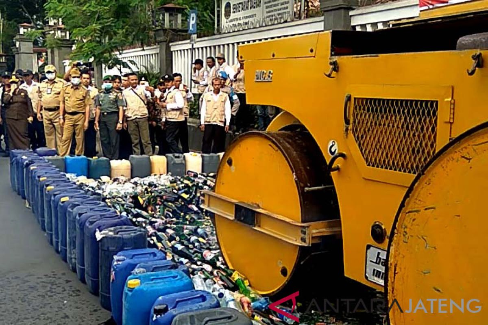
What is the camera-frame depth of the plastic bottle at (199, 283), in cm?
441.0
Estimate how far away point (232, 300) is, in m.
3.871
